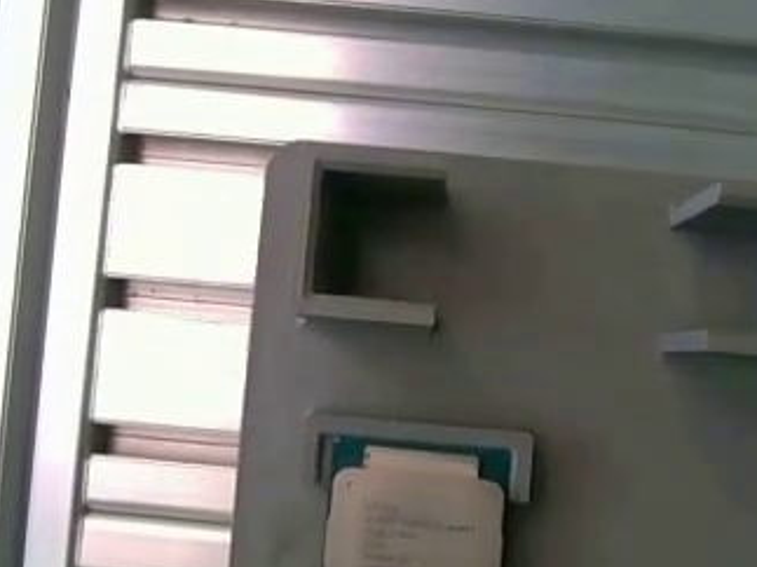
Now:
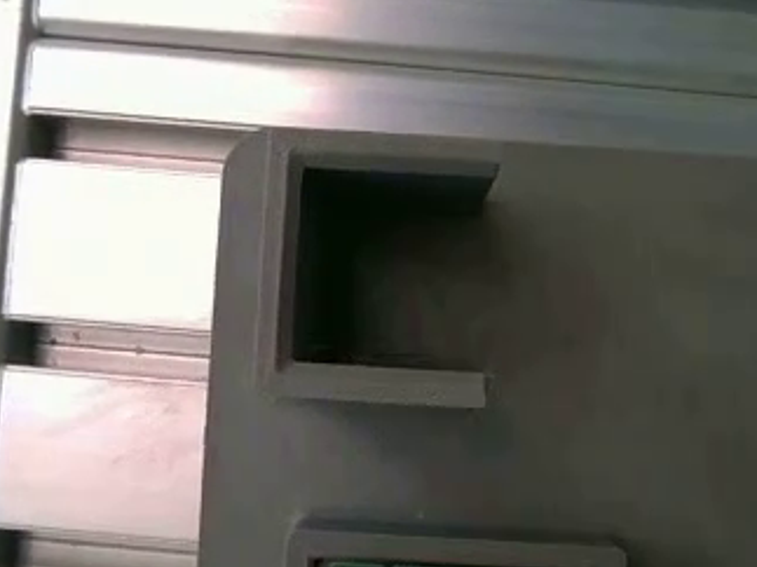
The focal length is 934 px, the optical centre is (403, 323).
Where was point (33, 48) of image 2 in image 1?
[125, 85]
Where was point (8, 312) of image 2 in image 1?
[106, 272]
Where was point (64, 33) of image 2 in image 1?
[147, 75]
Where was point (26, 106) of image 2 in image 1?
[121, 127]
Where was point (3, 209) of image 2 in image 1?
[104, 199]
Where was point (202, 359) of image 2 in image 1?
[244, 306]
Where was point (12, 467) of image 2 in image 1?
[109, 380]
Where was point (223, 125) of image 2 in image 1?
[261, 141]
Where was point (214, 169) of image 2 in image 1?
[255, 171]
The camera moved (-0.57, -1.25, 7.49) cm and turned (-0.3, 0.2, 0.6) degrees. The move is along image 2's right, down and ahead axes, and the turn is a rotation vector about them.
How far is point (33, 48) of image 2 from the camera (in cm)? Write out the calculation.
Same point in image 1: (125, 85)
Lens distortion: small
Without the rotation = (125, 85) rotated by (0.3, -0.2, -0.6) degrees = (119, 82)
Disparity in x = 119 - 33 = 86 px
Pixels from centre = 119 - 403 = -284 px
Depth = (focal length * move right - pixels from centre * move ahead) / disparity = (934 * (-0.57) - (-284) * 7.49) / 86 = (-532.38 - (-2127.16)) / 86 = 1594.78 / 86 = 18.5 cm
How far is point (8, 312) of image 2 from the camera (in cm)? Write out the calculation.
Same point in image 1: (106, 272)
Lens distortion: small
Without the rotation = (106, 272) rotated by (0.3, -0.2, -0.6) degrees = (102, 270)
Disparity in x = 102 - 8 = 94 px
Pixels from centre = 102 - 403 = -301 px
Depth = (focal length * move right - pixels from centre * move ahead) / disparity = (934 * (-0.57) - (-301) * 7.49) / 94 = (-532.38 - (-2254.49)) / 94 = 1722.11 / 94 = 18.3 cm
